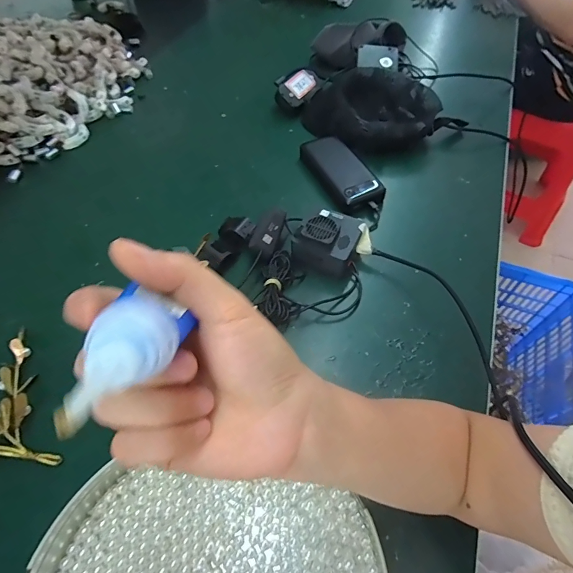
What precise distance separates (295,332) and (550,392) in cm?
76.1

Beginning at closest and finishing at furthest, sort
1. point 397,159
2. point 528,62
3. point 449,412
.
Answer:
point 449,412 → point 397,159 → point 528,62

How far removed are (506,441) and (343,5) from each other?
1053 mm

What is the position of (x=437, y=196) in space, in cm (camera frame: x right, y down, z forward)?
(24.4, -14.4, 58.0)

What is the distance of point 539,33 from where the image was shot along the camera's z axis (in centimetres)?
96.8

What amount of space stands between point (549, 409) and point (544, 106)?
2.813 ft

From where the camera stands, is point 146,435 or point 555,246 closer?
point 146,435

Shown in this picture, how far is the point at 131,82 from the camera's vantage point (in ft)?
2.419

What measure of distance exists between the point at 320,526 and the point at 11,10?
1.243m

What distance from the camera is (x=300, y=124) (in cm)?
66.7

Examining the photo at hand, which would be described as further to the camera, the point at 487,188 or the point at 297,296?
the point at 487,188

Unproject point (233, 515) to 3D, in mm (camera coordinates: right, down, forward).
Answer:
(-45, 201, 344)

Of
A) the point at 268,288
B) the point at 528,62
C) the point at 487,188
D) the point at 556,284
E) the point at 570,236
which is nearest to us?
the point at 268,288

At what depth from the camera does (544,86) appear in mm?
995

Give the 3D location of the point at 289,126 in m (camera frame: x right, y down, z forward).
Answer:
(0.009, -0.287, 0.666)

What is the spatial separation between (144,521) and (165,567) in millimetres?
40

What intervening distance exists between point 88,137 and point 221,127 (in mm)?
214

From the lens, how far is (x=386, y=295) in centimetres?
47.9

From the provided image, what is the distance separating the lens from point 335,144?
60.2 cm

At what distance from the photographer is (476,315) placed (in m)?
0.452

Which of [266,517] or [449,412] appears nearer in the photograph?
[449,412]

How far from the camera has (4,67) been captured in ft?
2.120

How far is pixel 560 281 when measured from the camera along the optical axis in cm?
85.7
